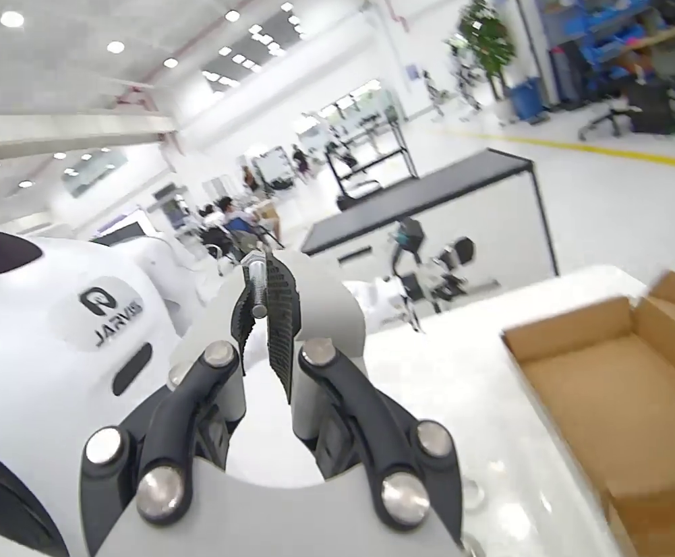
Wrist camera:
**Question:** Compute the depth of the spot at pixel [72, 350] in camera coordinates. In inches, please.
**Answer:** about 10 in

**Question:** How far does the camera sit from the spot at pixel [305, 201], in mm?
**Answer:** about 5776 mm

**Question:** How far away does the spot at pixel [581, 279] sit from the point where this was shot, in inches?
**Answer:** about 32 in

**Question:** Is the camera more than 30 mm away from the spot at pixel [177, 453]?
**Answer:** yes

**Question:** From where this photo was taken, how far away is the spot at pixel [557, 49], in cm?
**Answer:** about 405 cm

